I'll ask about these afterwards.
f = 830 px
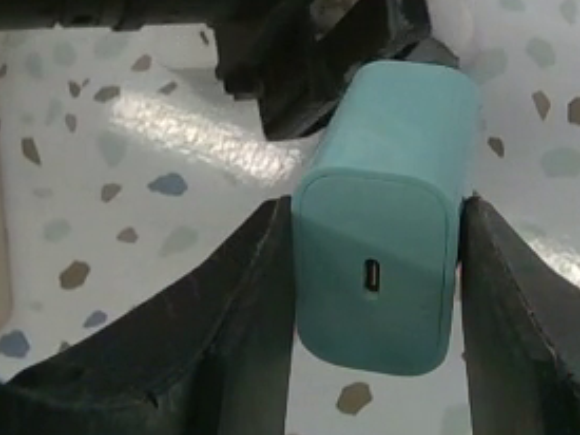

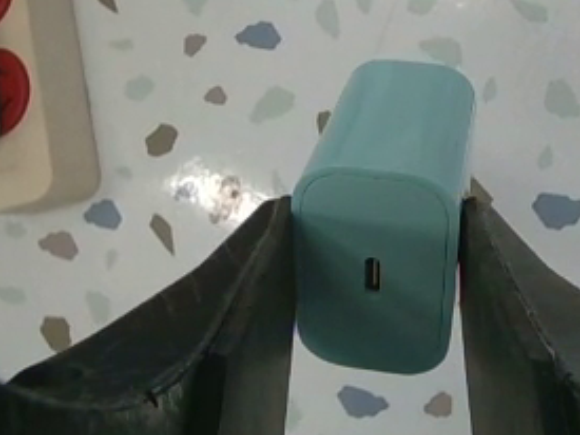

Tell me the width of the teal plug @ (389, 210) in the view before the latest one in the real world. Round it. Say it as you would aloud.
one inch

